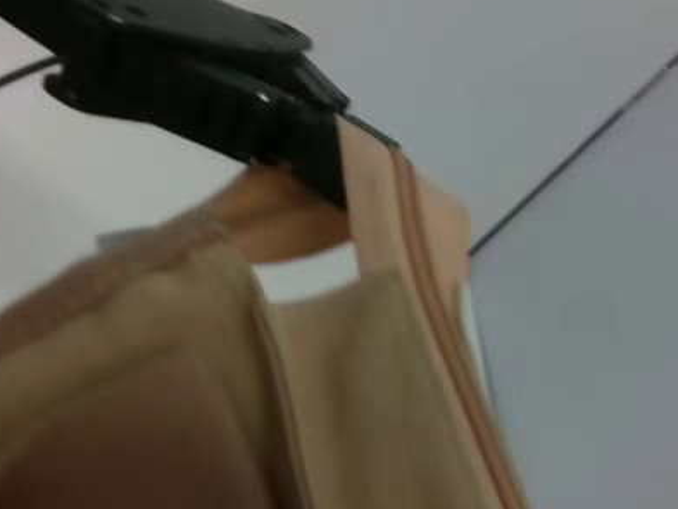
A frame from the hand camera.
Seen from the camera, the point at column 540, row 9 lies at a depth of 74.8cm.
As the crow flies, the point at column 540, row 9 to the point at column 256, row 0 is 20.1cm.
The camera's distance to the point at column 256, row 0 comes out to 75.0cm.
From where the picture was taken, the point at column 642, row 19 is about 75.0cm away.
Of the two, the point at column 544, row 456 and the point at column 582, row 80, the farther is the point at column 582, row 80.
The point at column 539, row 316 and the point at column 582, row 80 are 18.2cm apart.
